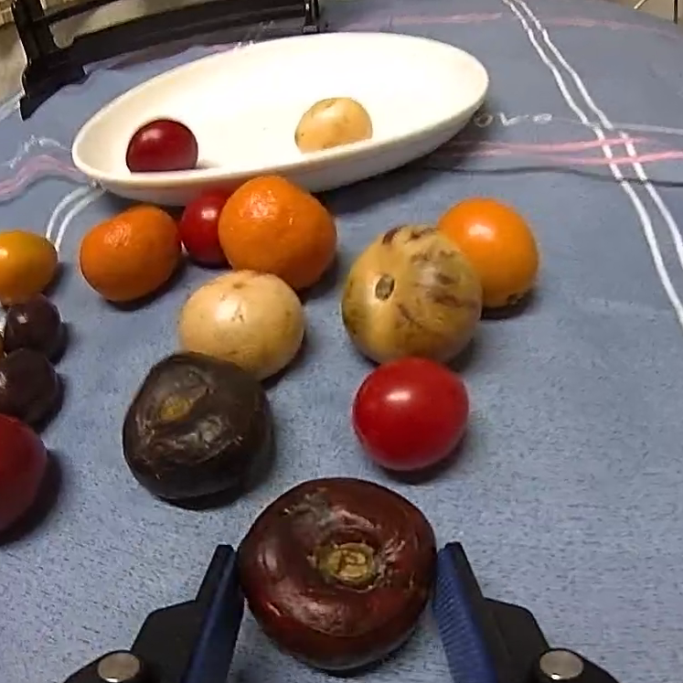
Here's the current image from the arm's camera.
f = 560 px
Seen from the camera, does reaching the orange located at 276,227 from its left put the hand between the tomato located at 408,412 and the orange located at 276,227?
[a] yes
[b] no
b
If you counted objects on each side of the photo's vertical midline, which side's count, right or left, would include the dark red fruit located at 165,144?
[a] left
[b] right
a
Explaining to a person looking back at the camera: is the tomato located at 408,412 on their right or left relative to the dark red fruit located at 165,144?
[a] left
[b] right
a
Does a band rising from the image's bottom edge touch the tomato located at 408,412 before it touches the orange located at 276,227?
[a] no
[b] yes
b
Suppose the dark red fruit located at 165,144 and the tomato located at 408,412 traded spots. Would the dark red fruit located at 165,144 then be farther from the camera than the tomato located at 408,412?
[a] no
[b] yes
a
